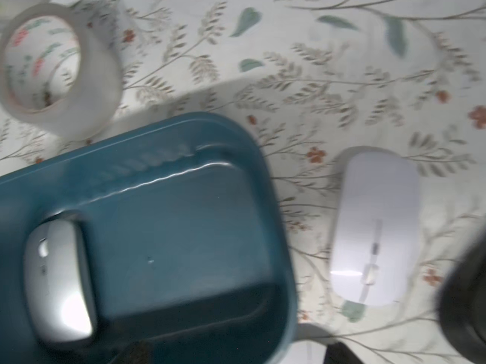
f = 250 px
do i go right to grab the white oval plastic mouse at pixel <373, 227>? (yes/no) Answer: Yes
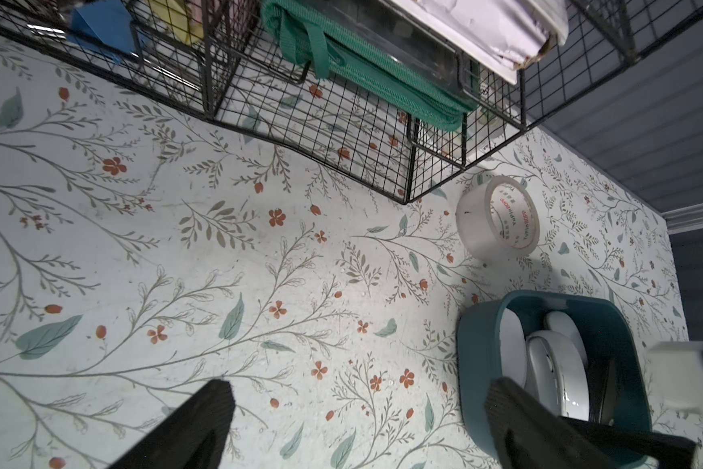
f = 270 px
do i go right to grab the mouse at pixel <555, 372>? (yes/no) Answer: Yes
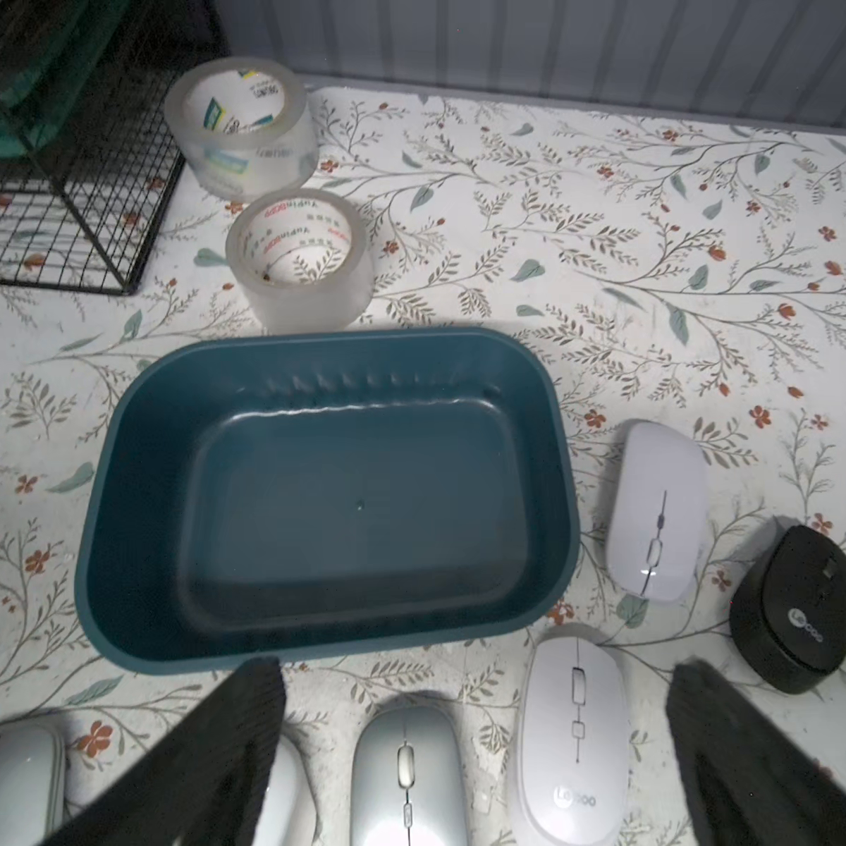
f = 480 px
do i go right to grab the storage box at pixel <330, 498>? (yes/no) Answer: No
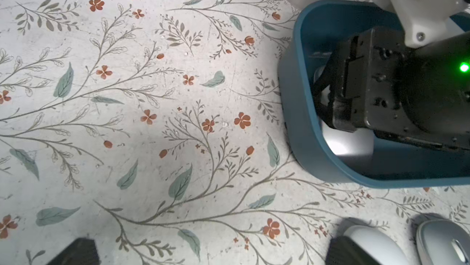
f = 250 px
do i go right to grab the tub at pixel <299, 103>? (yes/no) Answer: Yes
